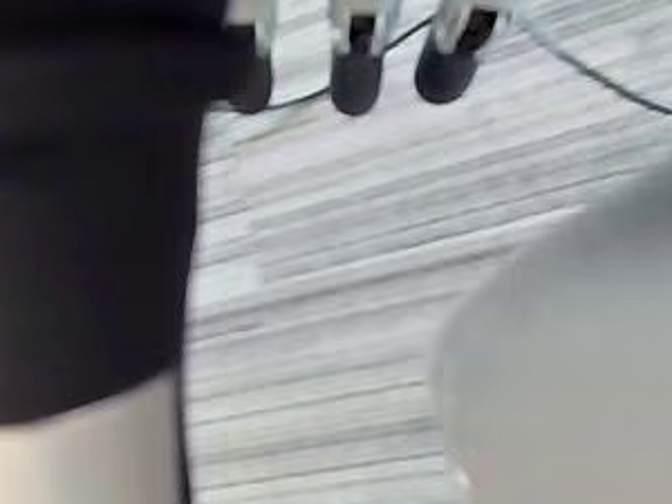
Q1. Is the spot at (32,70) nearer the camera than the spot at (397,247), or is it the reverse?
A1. the spot at (32,70)

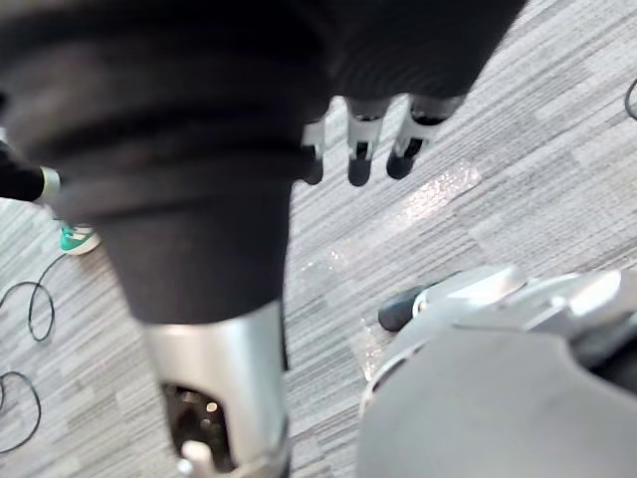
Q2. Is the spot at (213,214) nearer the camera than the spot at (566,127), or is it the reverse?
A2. the spot at (213,214)

